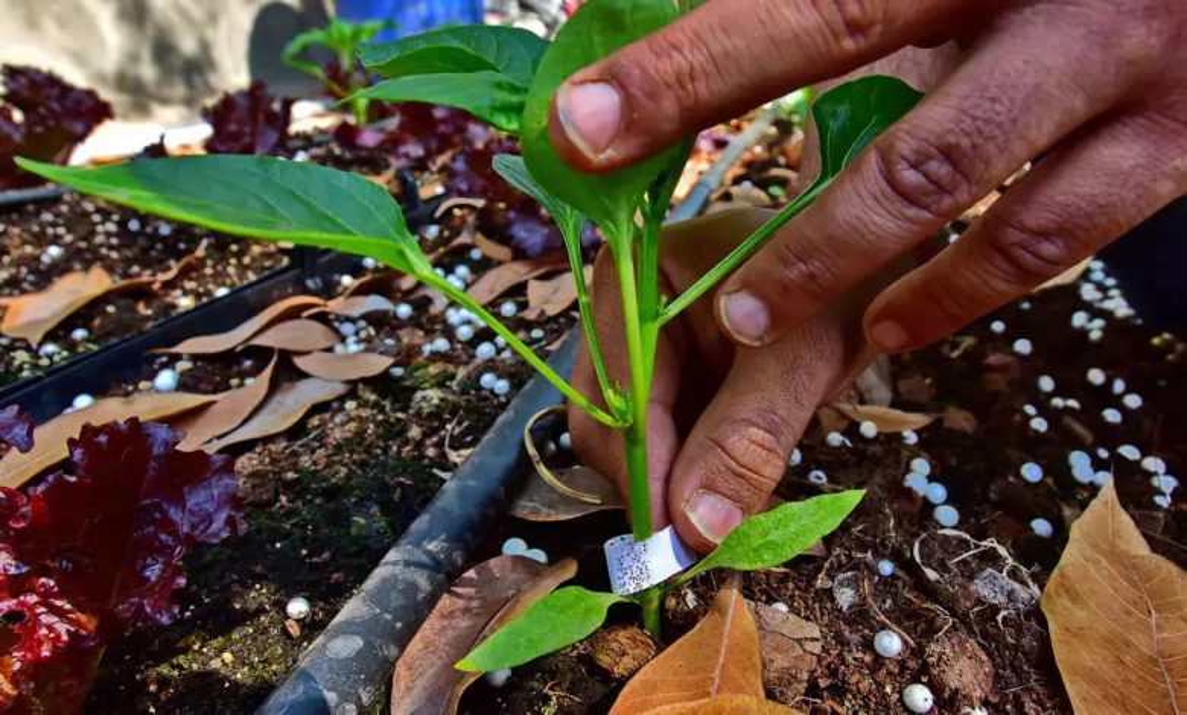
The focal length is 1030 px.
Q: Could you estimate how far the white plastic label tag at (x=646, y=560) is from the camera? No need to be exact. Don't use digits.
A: twenty-four centimetres
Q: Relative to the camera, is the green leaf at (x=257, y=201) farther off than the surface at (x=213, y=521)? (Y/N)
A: N
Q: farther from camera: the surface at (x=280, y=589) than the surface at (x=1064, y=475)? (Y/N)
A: N
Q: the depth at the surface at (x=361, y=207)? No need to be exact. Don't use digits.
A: nineteen centimetres
